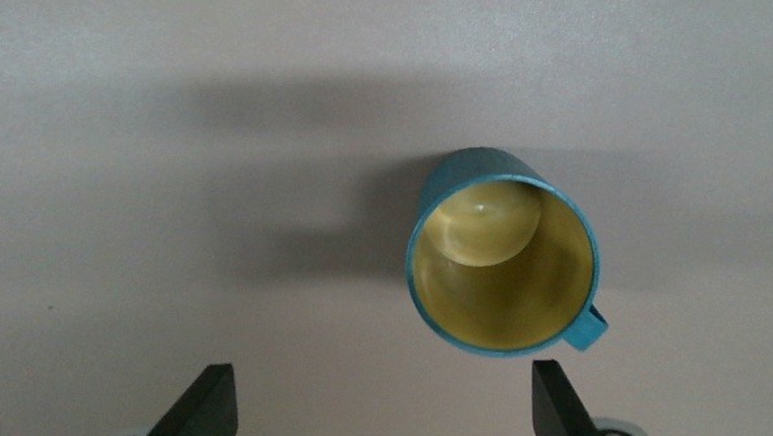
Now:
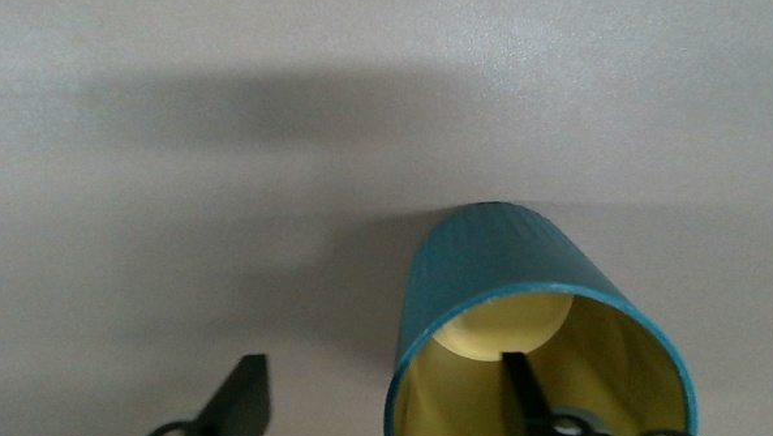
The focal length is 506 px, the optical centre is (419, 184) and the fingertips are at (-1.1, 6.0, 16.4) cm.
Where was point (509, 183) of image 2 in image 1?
[491, 133]
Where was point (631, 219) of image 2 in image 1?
[581, 161]
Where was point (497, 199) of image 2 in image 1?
[483, 145]
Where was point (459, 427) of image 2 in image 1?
[458, 299]
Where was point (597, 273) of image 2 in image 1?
[546, 182]
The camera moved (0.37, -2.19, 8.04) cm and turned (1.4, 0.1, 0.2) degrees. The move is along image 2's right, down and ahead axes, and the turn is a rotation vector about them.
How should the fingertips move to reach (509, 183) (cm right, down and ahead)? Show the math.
In image 1: (491, 133)
Lens distortion: small
With the camera's turn undone = (491, 133) rotated by (-1.4, -0.1, -0.2) degrees = (490, 145)
Parallax in y = 145 − 183 = -38 px
Pixels from centre = 145 − 184 = -39 px
Depth = (focal length × move down − pixels from centre × move ahead) / parallax = (506 × (-2.19) − (-39) × 8.04) / (-38) = (-1108.14 − (-313.56)) / (-38) = -794.58 / (-38) = 20.9 cm
Right of the camera = (x − centre x) × depth / focal length = (509 − 419) × 20.9 / 506 = 3.7 cm
Down from the camera = (y − centre y) × depth / focal length = (183 − 184) × 20.9 / 506 = 0.0 cm
Offset = (right, down, depth) − fingertips = (3.7, 0.0, 20.9) − (-1.1, 6.0, 16.4) = (4.8, -6.0, 4.5) cm
If I closed now, would that point be between the fingertips? no
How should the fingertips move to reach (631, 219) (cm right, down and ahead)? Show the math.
In image 1: (581, 161)
Lens distortion: small
With the camera's turn undone = (581, 161) rotated by (-1.4, -0.1, -0.2) degrees = (580, 173)
Parallax in x = 580 − 631 = -51 px
Pixels from centre = 580 − 419 = 161 px
Depth = (focal length × move right − pixels from centre × move ahead) / parallax = (506 × 0.37 − 161 × 8.04) / (-51) = (187.22 − 1294.44) / (-51) = -1107.22 / (-51) = 21.7 cm
Right of the camera = (x − centre x) × depth / focal length = (631 − 419) × 21.7 / 506 = 9.1 cm
Down from the camera = (y − centre y) × depth / focal length = (219 − 184) × 21.7 / 506 = 1.5 cm
Offset = (right, down, depth) − fingertips = (9.1, 1.5, 21.7) − (-1.1, 6.0, 16.4) = (10.2, -4.5, 5.3) cm
If I closed now, would that point be between the fingertips? no
